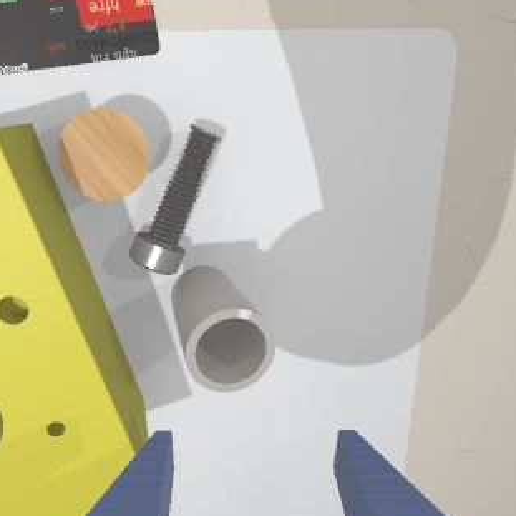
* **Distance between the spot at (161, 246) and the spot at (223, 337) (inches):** 2.2 inches
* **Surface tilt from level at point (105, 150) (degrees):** 0°
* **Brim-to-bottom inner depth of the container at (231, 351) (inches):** 2.4 inches
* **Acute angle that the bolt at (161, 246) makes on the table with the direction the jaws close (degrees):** 66°
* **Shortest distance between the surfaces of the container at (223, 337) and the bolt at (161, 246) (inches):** 0.3 inches
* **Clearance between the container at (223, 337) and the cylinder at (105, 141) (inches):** 2.1 inches
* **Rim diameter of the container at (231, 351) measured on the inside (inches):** 1.2 inches
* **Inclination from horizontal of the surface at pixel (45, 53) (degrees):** 0°
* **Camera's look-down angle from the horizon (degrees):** 66°
